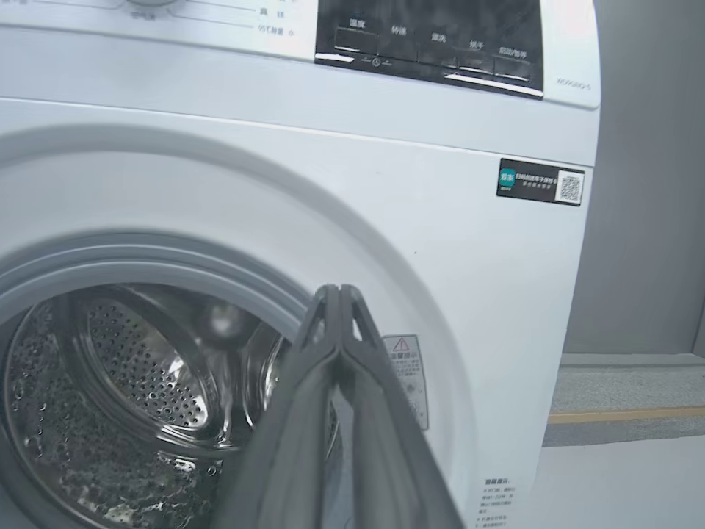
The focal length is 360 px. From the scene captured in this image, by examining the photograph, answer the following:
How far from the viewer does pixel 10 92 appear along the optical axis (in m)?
0.189

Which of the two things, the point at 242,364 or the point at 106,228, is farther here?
the point at 242,364

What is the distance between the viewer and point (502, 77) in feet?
0.755

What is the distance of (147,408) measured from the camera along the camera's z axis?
0.626 meters

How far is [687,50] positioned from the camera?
3.103ft

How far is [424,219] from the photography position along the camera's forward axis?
232mm

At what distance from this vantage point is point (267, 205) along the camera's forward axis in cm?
22.9

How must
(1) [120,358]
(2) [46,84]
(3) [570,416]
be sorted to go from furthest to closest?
(3) [570,416], (1) [120,358], (2) [46,84]

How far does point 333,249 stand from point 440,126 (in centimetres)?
10.4

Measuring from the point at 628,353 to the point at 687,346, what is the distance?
0.808 feet

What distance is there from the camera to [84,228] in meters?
0.212

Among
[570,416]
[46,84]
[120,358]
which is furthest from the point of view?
[570,416]

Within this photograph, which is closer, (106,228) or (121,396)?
(106,228)

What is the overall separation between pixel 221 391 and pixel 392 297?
1.683ft

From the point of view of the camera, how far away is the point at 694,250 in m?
1.212

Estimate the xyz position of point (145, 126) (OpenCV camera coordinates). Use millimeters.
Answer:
(-120, -80, 205)

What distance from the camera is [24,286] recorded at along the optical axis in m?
0.214

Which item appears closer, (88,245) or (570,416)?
(88,245)

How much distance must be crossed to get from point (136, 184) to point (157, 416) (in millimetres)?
568

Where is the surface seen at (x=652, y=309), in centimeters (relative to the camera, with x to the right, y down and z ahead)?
(108.7, 16.4, 128.6)

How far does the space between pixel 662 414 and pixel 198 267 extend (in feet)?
4.885

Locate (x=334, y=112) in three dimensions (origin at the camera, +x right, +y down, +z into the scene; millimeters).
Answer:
(-11, -92, 216)

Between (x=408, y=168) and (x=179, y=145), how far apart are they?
139mm
